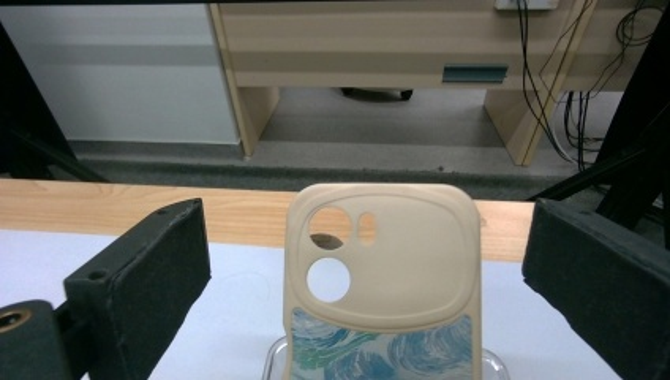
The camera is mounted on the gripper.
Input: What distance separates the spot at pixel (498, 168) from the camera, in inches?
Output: The camera is 56.0 in from the spot at pixel (498, 168).
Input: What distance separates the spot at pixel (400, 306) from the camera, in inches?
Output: The camera is 5.5 in from the spot at pixel (400, 306).
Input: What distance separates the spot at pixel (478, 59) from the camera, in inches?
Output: The camera is 46.3 in from the spot at pixel (478, 59).
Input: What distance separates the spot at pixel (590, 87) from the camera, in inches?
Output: The camera is 46.7 in from the spot at pixel (590, 87).
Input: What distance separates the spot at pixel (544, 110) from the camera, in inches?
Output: The camera is 49.6 in from the spot at pixel (544, 110).
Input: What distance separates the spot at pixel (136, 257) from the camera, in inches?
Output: The camera is 2.5 in from the spot at pixel (136, 257).
